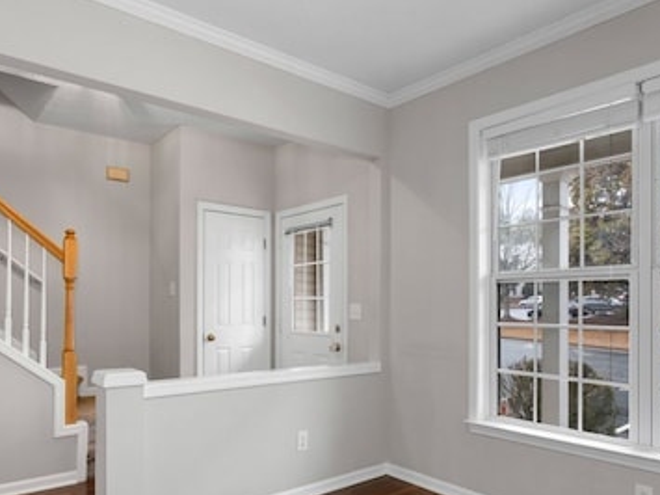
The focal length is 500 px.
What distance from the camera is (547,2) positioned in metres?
2.73

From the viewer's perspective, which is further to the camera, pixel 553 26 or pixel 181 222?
pixel 181 222

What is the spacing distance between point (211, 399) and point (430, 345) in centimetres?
152

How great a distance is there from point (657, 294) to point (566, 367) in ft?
2.05

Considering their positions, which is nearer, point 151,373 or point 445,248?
point 445,248

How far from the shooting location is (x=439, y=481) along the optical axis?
10.7 ft

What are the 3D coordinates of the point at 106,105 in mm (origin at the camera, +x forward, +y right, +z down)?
(4914, -2063, -1284)

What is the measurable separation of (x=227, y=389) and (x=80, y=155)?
370 centimetres

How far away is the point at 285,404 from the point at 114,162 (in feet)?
12.3

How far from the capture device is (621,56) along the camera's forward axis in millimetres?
2666

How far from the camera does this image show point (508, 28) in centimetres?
297

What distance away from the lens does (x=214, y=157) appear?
5132 mm

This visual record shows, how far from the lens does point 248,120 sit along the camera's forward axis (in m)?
3.11

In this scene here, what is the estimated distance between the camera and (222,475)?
2.84 meters

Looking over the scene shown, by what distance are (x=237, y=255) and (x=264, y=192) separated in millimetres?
727

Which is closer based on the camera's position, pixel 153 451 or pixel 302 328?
pixel 153 451

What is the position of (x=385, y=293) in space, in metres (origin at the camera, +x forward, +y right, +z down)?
(3.79, 0.42, 0.36)

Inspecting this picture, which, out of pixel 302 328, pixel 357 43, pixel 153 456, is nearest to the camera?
pixel 153 456

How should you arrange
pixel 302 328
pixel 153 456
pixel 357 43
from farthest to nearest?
pixel 302 328, pixel 357 43, pixel 153 456

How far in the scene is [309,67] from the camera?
3.41 meters

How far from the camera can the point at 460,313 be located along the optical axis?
3.26m

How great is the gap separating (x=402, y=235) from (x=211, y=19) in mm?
1823

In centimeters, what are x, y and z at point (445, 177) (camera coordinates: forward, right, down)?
(345, 78, -45)
